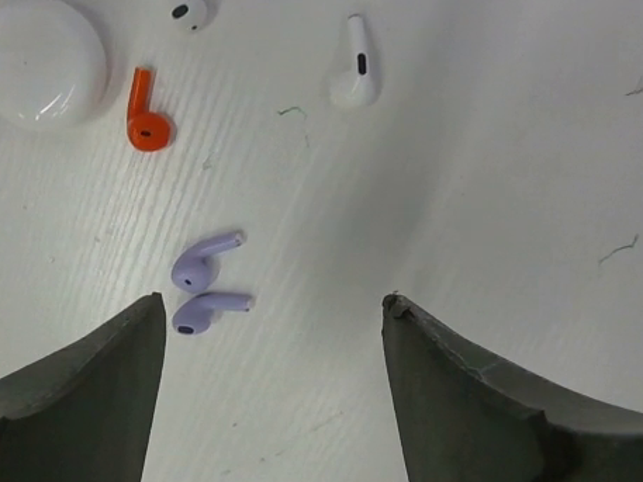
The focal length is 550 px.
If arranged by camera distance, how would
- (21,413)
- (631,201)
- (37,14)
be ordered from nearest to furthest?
1. (21,413)
2. (37,14)
3. (631,201)

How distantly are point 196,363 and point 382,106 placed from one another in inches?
5.19

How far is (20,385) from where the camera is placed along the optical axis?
0.082 meters

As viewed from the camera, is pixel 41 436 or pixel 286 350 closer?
pixel 41 436

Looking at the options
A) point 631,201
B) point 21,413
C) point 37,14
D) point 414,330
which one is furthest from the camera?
point 631,201

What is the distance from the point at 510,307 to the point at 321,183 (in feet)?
0.295

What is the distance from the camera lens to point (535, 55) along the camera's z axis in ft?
0.670

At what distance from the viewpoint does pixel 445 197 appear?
0.709ft

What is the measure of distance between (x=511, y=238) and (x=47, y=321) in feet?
0.651

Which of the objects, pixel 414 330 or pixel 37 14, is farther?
pixel 37 14

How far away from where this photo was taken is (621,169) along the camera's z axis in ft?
0.694

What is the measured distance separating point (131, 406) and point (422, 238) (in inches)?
5.45

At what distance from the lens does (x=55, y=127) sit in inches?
7.91

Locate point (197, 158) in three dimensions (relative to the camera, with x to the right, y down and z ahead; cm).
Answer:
(-5.0, -3.3, 21.6)

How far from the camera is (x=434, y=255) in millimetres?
221

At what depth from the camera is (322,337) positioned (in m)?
0.230

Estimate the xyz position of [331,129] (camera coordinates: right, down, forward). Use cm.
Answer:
(0.3, -4.3, 21.2)

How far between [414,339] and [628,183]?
0.141 meters

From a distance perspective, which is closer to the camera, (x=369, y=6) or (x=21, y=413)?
(x=21, y=413)

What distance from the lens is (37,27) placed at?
19.0 centimetres

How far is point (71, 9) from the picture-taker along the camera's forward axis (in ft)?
0.637

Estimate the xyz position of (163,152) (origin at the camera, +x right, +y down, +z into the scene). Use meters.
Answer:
(-0.063, -0.035, 0.216)
